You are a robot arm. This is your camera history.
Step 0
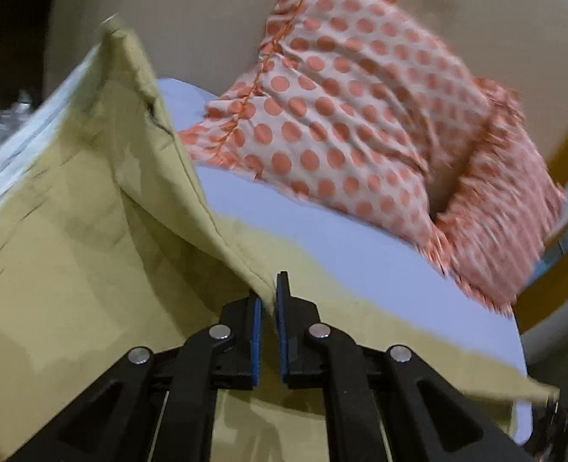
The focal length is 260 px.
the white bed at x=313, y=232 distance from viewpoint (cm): 33
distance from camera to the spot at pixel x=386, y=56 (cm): 32
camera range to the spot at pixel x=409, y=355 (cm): 6
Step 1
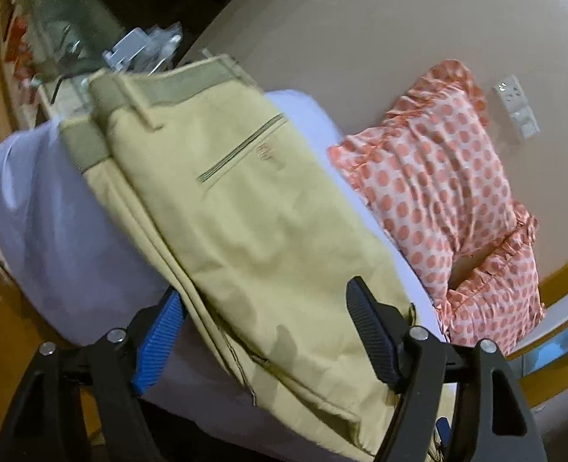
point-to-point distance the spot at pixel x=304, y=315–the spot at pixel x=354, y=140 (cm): 43
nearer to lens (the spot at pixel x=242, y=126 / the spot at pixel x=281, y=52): spot at pixel x=242, y=126
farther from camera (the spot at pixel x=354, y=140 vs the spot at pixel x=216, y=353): spot at pixel x=354, y=140
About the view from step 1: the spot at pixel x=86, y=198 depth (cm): 11
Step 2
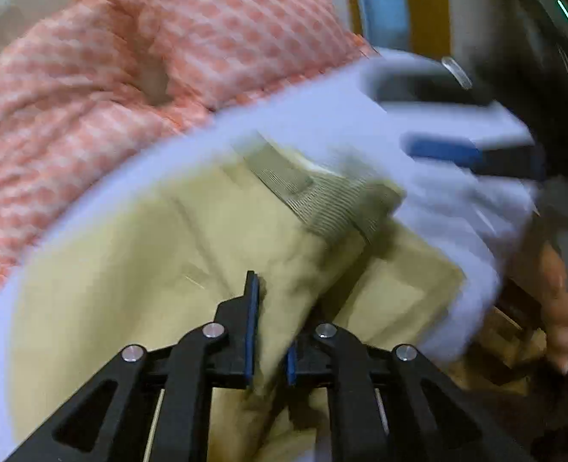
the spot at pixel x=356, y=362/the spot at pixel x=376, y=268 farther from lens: spot at pixel x=376, y=268
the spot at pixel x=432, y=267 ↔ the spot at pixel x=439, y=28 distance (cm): 182
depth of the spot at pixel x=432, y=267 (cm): 13
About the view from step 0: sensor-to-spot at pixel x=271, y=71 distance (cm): 33
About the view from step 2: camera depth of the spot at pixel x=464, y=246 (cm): 15
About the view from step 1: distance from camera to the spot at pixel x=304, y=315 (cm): 17
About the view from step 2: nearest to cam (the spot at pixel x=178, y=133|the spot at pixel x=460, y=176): spot at pixel x=460, y=176
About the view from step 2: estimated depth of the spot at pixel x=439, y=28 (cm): 105
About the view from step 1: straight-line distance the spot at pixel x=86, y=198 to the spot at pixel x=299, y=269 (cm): 14
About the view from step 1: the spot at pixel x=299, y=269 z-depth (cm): 18
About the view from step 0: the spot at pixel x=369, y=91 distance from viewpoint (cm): 35
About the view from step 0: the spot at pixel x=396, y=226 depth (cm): 41
